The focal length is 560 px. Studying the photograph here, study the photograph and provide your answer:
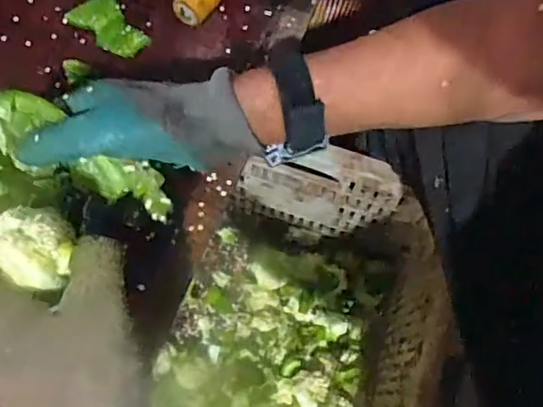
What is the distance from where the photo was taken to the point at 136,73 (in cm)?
47.2

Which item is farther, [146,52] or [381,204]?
[381,204]

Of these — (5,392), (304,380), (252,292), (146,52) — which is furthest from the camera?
(252,292)

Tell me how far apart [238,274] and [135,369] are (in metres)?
0.463

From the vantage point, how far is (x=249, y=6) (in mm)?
505

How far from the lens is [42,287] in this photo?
0.295m

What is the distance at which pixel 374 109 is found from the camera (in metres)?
0.329

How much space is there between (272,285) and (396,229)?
0.187 metres

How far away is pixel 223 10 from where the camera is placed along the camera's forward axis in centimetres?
49.7

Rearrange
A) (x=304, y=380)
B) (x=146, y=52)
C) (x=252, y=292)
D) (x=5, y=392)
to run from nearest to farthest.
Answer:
(x=5, y=392) → (x=146, y=52) → (x=304, y=380) → (x=252, y=292)

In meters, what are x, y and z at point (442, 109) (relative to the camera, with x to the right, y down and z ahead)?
(0.103, -0.056, 0.332)

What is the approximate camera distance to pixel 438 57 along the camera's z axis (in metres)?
0.309

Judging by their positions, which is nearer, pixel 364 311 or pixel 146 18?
pixel 146 18

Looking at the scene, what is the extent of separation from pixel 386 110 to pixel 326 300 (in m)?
0.435

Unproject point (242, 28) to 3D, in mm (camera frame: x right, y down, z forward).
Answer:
(-26, -158, 494)

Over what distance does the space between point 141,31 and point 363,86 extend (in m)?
0.250

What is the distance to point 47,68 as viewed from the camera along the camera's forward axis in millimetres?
469

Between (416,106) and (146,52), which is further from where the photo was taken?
(146,52)

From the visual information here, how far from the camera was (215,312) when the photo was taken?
2.416 feet

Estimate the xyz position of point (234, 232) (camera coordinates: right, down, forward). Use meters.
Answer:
(-0.051, 0.039, 0.760)

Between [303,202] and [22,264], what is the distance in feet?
1.361

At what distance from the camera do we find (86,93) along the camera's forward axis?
339 mm

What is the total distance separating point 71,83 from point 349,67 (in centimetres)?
25.4
